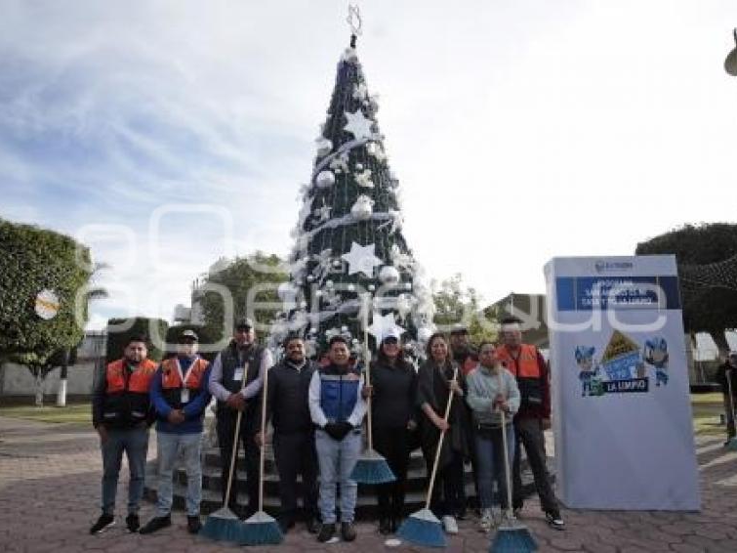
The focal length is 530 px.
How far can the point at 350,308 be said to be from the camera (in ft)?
23.7

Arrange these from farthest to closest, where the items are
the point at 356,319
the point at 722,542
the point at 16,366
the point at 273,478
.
the point at 16,366 → the point at 356,319 → the point at 273,478 → the point at 722,542

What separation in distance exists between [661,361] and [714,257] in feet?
51.7

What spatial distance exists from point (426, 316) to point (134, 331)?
18.1 m

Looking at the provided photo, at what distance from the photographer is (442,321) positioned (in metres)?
25.2

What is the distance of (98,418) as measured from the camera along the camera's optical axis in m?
5.03

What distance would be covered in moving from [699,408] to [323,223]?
1679 centimetres

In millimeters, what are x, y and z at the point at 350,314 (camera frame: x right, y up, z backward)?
(-243, -516, -7285)

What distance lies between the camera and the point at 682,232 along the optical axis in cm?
1970

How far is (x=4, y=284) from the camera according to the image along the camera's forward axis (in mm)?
10549

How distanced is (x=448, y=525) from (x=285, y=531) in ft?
4.83

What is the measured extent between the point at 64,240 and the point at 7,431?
20.8 feet

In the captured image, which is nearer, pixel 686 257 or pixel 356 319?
pixel 356 319

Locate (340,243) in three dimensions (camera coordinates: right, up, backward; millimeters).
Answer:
(-407, 467, -7584)

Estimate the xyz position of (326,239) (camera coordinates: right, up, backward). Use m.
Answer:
(-0.62, 0.54, -7.77)

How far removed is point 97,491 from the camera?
6670mm

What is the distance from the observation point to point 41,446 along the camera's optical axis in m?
11.3

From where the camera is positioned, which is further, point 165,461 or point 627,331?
point 627,331

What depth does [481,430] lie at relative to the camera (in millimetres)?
5012

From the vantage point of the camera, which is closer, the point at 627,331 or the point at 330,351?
the point at 330,351

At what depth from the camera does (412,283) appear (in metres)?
7.76

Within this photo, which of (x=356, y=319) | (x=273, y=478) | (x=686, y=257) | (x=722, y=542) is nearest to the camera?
(x=722, y=542)

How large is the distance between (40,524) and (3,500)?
150 cm
